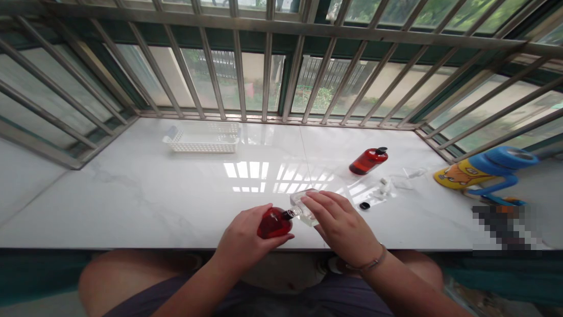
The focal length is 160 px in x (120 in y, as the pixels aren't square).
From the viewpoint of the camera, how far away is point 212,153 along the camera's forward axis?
23.79 inches

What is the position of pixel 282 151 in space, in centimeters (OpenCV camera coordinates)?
(0.2, -3.5, 65.7)

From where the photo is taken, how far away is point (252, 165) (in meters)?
1.179

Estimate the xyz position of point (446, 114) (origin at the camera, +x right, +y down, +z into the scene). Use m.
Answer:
(0.784, -0.273, 0.822)

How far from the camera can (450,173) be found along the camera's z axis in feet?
1.927

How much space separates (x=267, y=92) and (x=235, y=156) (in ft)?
1.188

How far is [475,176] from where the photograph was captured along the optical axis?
0.538 metres

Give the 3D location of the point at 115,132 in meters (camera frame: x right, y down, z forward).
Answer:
(-0.679, -0.141, 0.606)

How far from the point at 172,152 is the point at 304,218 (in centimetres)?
57.0

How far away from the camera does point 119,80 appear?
609 millimetres

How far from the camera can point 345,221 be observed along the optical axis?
25.8 cm

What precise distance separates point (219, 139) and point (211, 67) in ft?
1.129

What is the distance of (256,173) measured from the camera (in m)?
1.284

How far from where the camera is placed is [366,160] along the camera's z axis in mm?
563

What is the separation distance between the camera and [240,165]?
1158 millimetres
